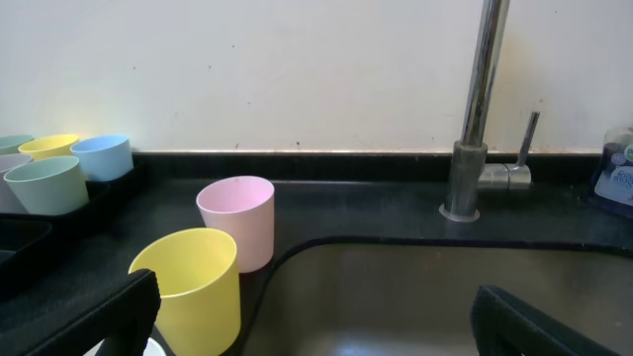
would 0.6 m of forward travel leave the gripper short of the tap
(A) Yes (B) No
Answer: B
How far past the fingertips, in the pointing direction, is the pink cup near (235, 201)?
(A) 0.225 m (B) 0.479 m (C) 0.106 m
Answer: A
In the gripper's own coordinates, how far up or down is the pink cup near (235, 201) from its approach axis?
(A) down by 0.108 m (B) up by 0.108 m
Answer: A
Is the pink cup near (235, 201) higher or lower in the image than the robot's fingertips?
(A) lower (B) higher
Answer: B
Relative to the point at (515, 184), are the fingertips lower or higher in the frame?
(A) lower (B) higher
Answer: A
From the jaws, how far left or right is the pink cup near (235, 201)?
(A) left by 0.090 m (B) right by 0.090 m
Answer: A
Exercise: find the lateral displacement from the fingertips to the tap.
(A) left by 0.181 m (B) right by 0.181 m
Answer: B
